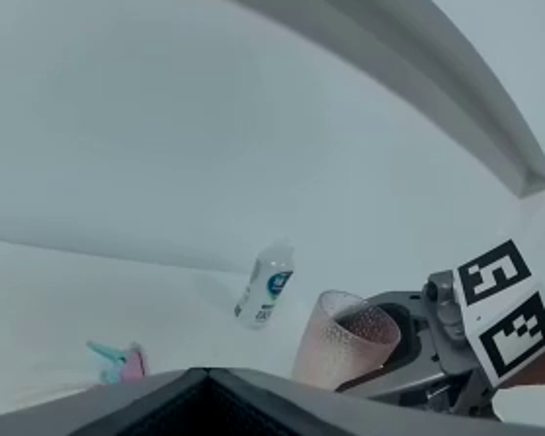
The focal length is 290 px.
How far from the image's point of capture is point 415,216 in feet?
3.18

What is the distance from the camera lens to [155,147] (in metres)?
0.53

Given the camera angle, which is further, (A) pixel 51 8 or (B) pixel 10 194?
(B) pixel 10 194

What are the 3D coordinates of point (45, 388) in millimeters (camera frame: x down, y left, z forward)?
(199, 250, 243)

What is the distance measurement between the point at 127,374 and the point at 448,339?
0.35 metres

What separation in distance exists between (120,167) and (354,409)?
561mm

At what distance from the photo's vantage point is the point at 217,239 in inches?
26.53

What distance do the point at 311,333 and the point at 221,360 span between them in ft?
0.75

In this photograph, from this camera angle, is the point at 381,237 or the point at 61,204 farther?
the point at 381,237

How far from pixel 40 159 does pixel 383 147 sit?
2.666 feet

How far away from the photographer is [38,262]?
41.7 centimetres

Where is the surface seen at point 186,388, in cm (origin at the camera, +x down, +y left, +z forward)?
(5.8, 2.7, 8.8)

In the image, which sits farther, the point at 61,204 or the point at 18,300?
the point at 61,204

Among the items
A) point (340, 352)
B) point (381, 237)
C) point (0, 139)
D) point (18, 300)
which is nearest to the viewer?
point (340, 352)

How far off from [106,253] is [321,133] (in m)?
0.56

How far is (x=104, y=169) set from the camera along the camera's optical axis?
49.9cm

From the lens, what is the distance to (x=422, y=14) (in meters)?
0.58

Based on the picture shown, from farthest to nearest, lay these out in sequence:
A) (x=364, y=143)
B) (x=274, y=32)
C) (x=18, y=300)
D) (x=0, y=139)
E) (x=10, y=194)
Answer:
1. (x=364, y=143)
2. (x=274, y=32)
3. (x=10, y=194)
4. (x=0, y=139)
5. (x=18, y=300)

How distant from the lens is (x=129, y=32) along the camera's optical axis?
0.43 meters

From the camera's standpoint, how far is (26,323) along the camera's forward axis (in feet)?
0.99

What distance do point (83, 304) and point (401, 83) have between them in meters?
0.88

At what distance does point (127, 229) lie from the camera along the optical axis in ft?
1.86

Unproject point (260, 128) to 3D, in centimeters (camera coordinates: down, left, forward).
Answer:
(-19.1, 2.1, 61.7)
